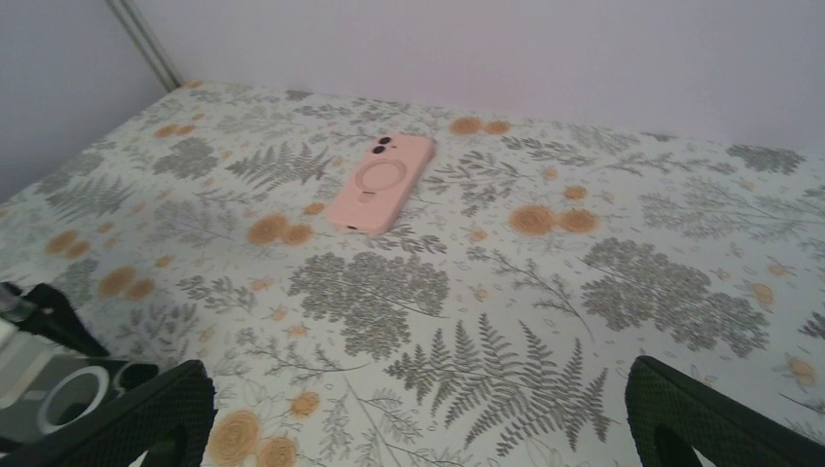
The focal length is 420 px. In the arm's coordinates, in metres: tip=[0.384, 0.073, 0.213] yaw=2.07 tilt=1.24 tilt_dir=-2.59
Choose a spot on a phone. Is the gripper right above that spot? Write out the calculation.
Phone: pixel (371, 198)
Going straight down, the gripper lands: below the image
Gap right in the image ≈ -0.084 m
Gap up in the image ≈ 0.297 m
Image right, in the arm's axes = (cos(yaw), sin(yaw)) = (cos(2.07), sin(2.07)) = (-0.479, 0.878)
Image up, in the arm's axes = (-sin(yaw), cos(yaw)) = (-0.878, -0.479)
Move = gap right · image right + gap up · image up = -0.084 · (-0.479, 0.878) + 0.297 · (-0.878, -0.479) = (-0.221, -0.216) m
Target = tip + move = (0.384, 0.073) + (-0.221, -0.216) = (0.163, -0.143) m
Length of the move = √((-0.221)² + (-0.216)²) = 0.309 m
Lined up (within 0.02 m)? 0.309 ≥ 0.02, so no
